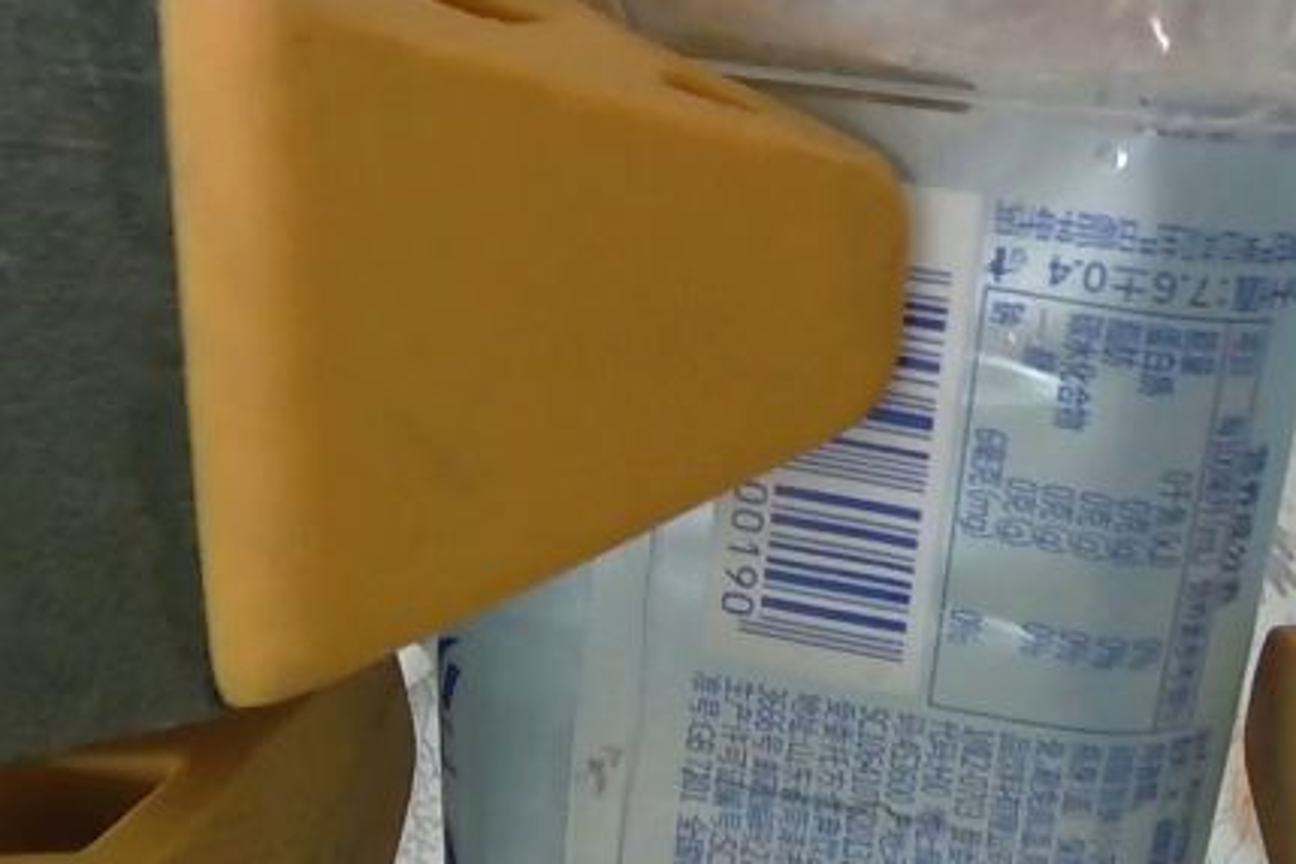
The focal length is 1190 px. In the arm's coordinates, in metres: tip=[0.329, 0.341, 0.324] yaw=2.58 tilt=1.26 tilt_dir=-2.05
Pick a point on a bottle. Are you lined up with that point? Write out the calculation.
Bottle: pixel (883, 720)
Spot straight below the gripper: (829, 691)
Error right in the image ≈ 0.005 m
Error up in the image ≈ -0.005 m
Image right, in the arm's axes = (cos(yaw), sin(yaw)) = (cos(2.58), sin(2.58)) = (-0.846, 0.533)
Image up, in the arm's axes = (-sin(yaw), cos(yaw)) = (-0.533, -0.846)
Move = error right × image right + error up × image up = 0.005 × (-0.846, 0.533) + (-0.005) × (-0.533, -0.846) = (-0.002, 0.007) m
Target = tip + move = (0.329, 0.341) + (-0.002, 0.007) = (0.327, 0.348) m
Length of the move = √((-0.002)² + 0.007²) = 0.007 m
Lined up (within 0.02 m)? 0.007 < 0.02, so yes
